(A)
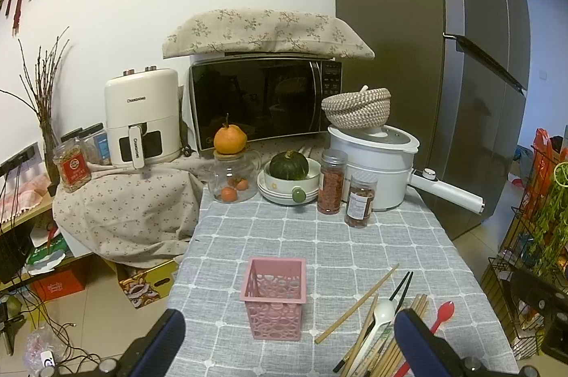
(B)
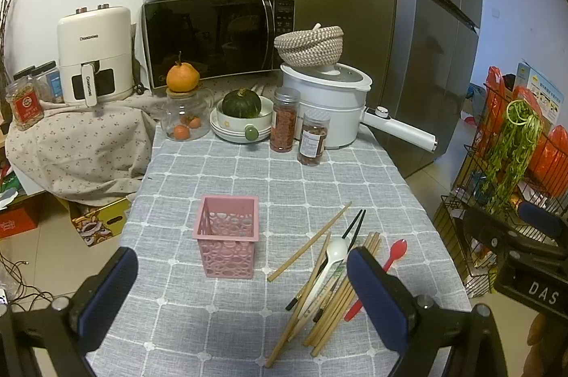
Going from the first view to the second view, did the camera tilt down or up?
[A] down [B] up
A
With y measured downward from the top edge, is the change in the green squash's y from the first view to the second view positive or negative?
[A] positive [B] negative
B
